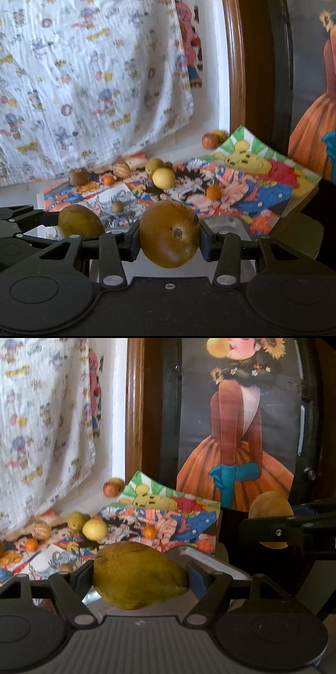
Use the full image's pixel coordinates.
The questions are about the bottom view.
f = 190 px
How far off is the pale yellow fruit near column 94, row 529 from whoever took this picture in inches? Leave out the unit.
18.2
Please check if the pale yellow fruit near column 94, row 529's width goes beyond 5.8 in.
Nope
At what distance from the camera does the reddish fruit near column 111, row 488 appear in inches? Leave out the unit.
29.0
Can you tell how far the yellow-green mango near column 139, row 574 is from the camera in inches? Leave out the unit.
4.6
